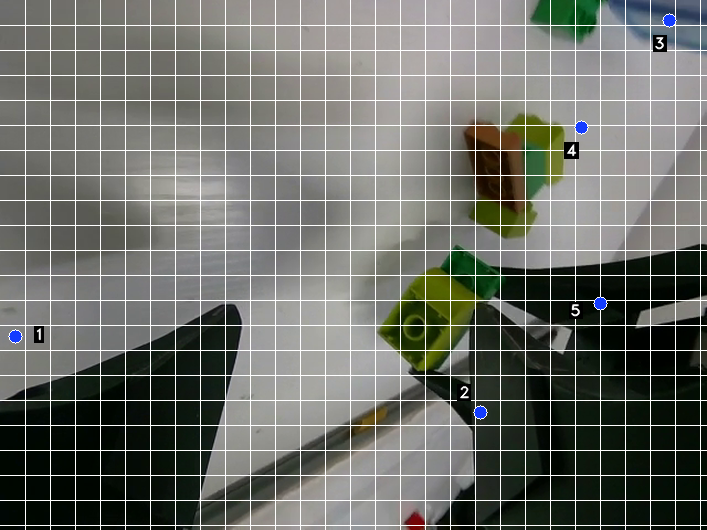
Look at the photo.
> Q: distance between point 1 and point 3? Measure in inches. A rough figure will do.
15 inches
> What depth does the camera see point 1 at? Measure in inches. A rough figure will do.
5 inches
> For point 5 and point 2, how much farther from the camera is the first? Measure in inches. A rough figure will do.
4 inches
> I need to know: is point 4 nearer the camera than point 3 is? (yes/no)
No
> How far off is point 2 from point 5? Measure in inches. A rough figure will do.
5 inches
